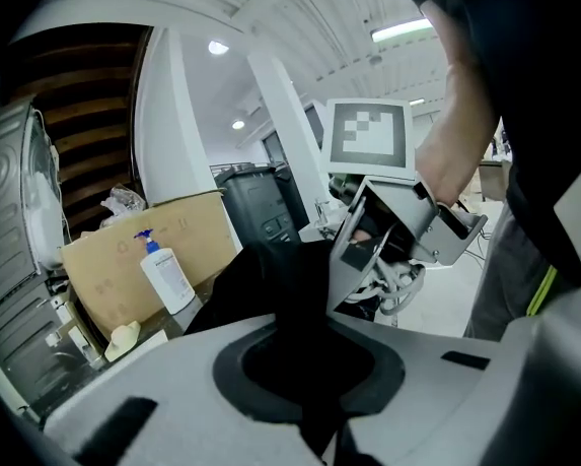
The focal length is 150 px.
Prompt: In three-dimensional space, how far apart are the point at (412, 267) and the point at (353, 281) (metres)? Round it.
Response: Somewhere around 0.07 metres.

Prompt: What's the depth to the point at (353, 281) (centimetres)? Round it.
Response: Its depth is about 10 centimetres.

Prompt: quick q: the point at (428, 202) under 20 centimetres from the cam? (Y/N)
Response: Y.

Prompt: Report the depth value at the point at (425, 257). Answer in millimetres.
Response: It's roughly 102 millimetres from the lens.

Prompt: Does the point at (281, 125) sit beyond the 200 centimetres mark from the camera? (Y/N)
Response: N.

